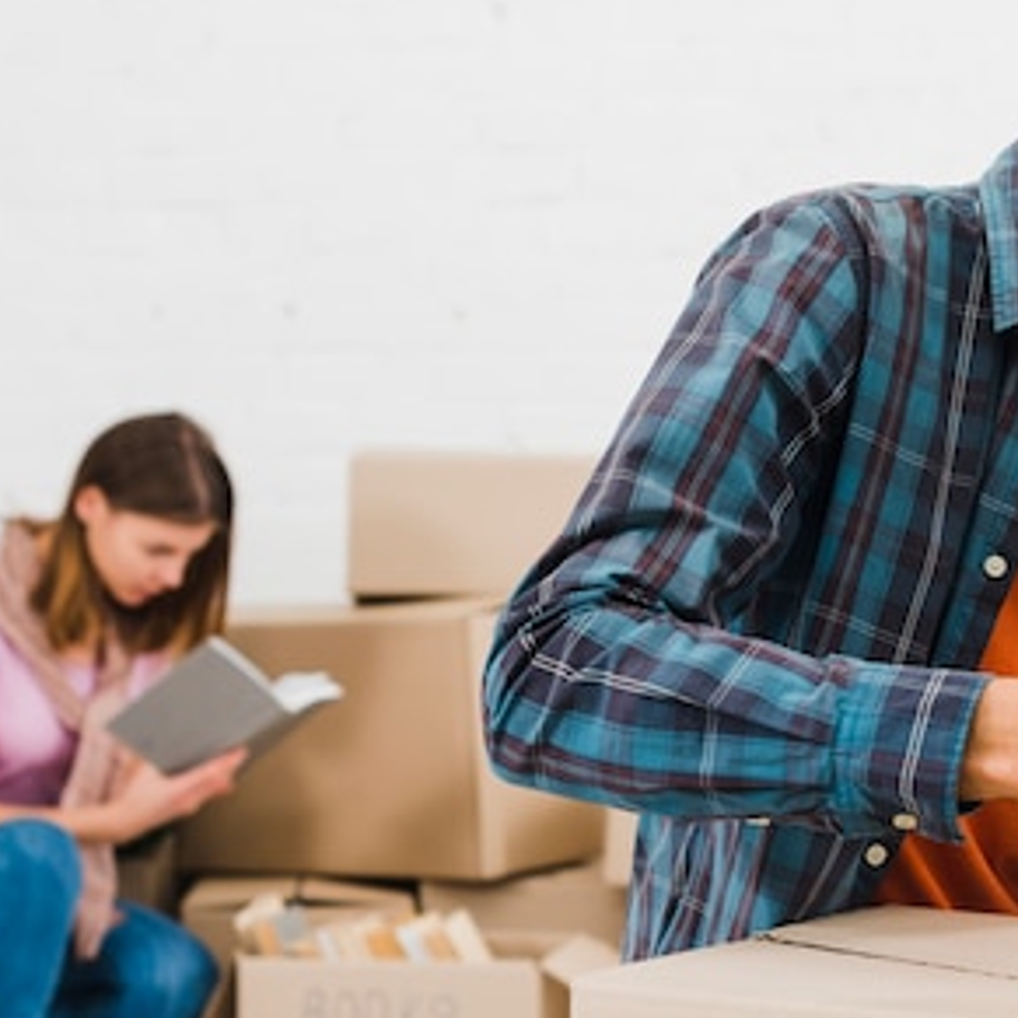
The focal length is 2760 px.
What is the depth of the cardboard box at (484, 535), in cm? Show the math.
Edge pixels: (349, 467), (591, 472)
True size ≈ 29.9 cm
Size in the image = √((591 − 349)² + (472 − 467)²) = 242 px
Distance = focal length × true size / size in the image = 2760 × 29.9 / 242 = 341.0 cm
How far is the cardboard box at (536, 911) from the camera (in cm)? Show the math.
Edge pixels: (420, 885), (627, 909)
True size ≈ 25.6 cm
Size in the image = √((627 − 420)² + (909 − 885)²) = 208 px
Distance = focal length × true size / size in the image = 2760 × 25.6 / 208 = 339.7 cm
